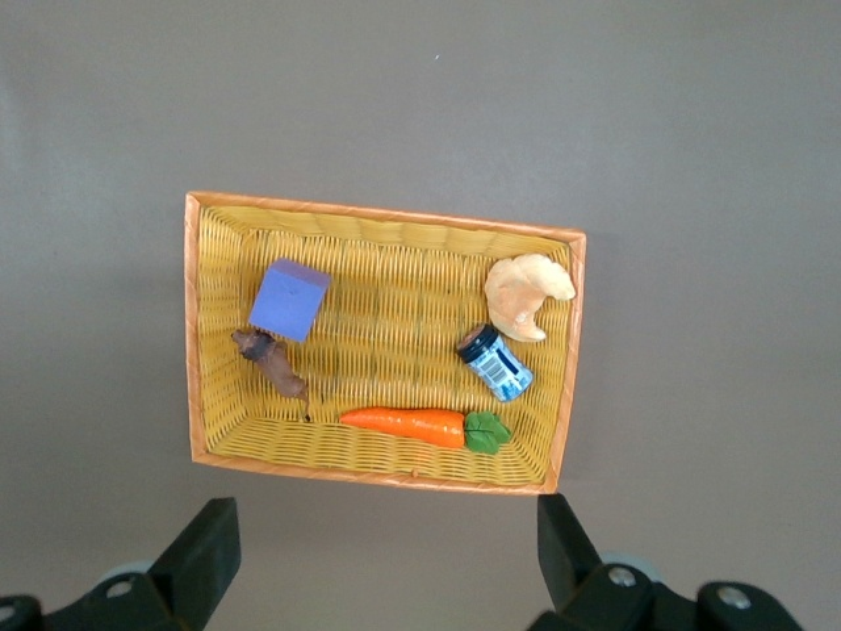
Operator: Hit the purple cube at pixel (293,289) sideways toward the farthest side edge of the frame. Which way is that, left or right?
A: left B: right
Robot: B
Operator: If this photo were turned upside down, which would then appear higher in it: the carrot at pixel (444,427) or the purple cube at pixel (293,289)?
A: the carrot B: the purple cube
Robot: A
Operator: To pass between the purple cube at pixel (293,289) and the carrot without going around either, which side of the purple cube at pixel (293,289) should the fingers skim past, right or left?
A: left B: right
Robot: B
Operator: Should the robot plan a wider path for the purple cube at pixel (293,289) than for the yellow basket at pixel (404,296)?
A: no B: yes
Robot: A
